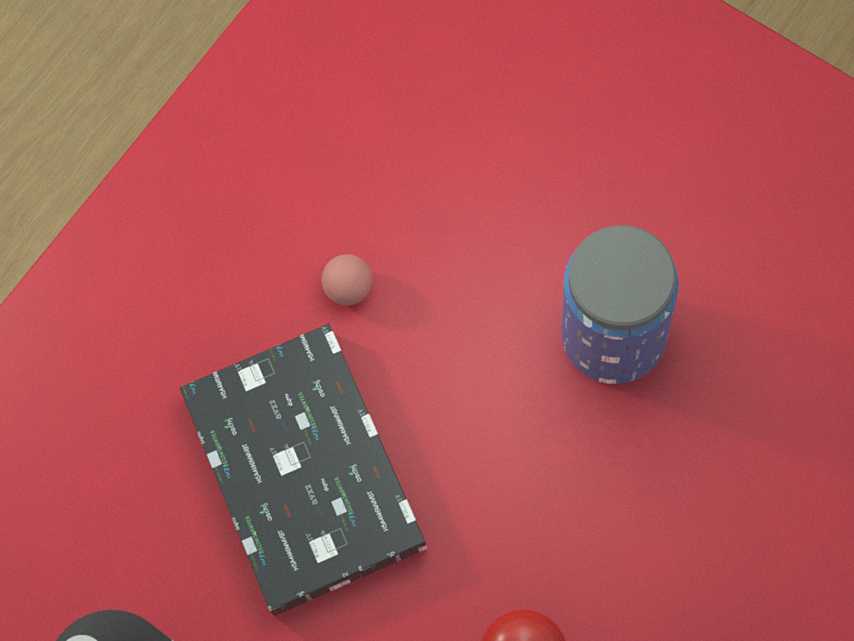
Prompt: What distance is the jar at [618, 304] from the camera at (m)?
Response: About 1.37 meters

Prompt: I want to know how far the box at [302, 469] is from the spot at pixel [459, 416]. Report lengths in m.
Response: About 0.14 meters

Prompt: What's the length of the vector from the jar at [618, 304] to the spot at pixel [242, 319] (m)?
Response: About 0.35 meters

